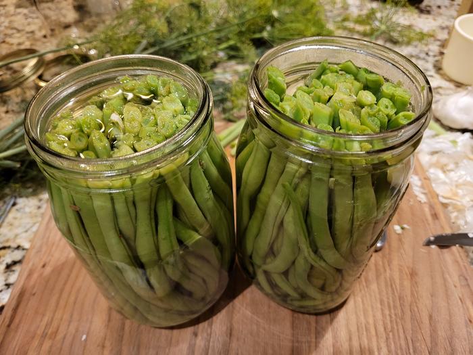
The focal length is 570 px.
1. check: width of the glass mason jar at <319, 179> < 6 cm? (yes/no)
No
2. What's the physical length of the jar rim at <130, 158>? (Unit: centimetres)
Approximately 9.1 cm
3. Pick the farther one: the metal ring at <59, 61> or the whole green bean at <306, 246>.
The metal ring
